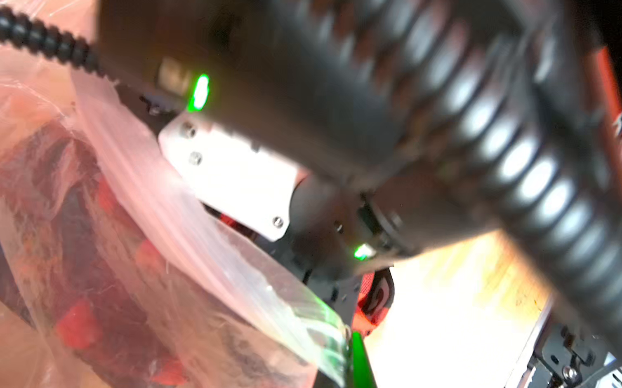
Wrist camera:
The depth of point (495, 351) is 28.6 centimeters.
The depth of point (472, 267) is 31.5 centimeters.
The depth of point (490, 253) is 32.2 centimeters.
